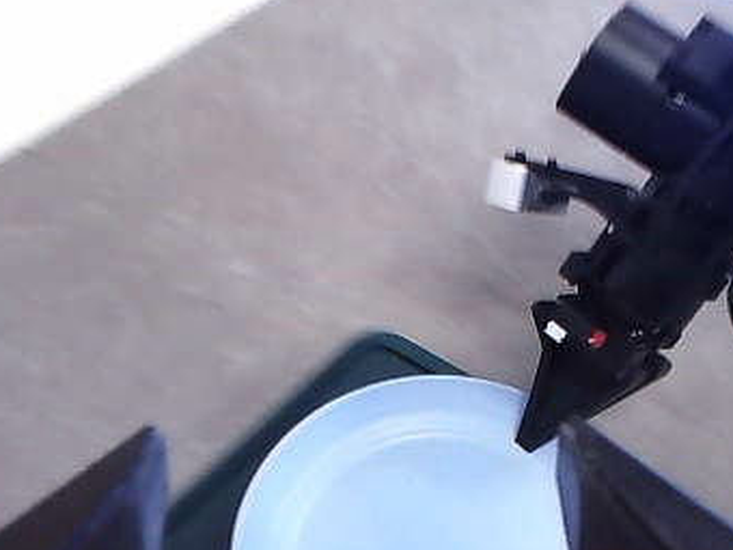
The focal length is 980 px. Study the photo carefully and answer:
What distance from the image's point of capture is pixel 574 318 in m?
0.497

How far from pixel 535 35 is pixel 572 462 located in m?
0.885

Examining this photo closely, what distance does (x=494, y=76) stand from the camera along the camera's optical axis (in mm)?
902

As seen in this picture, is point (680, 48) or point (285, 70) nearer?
point (680, 48)

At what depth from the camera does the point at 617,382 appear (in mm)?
495

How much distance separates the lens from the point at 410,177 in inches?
31.32

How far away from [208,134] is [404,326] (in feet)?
0.997

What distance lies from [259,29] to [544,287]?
0.476m

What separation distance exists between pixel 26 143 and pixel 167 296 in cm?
26.6

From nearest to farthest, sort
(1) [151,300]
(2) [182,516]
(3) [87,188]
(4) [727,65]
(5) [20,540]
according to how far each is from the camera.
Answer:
(5) [20,540]
(4) [727,65]
(2) [182,516]
(1) [151,300]
(3) [87,188]

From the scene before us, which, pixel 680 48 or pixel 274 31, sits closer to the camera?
pixel 680 48

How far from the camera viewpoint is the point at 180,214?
2.565 feet

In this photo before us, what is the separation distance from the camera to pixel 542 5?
39.34 inches

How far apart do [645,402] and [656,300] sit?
15.1cm

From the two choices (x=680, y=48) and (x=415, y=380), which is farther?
(x=415, y=380)

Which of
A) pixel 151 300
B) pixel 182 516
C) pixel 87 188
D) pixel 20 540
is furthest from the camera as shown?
pixel 87 188

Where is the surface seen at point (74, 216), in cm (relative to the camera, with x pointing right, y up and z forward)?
(-23.6, 4.7, 79.3)

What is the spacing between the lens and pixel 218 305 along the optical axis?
2.299ft

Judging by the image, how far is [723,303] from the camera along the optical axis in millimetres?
663

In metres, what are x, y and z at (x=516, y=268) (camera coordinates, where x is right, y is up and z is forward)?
(0.108, 0.005, 0.704)

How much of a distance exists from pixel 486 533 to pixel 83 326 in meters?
0.328

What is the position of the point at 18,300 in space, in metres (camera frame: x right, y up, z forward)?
(-0.254, -0.018, 0.722)

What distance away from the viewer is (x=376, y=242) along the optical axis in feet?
2.419
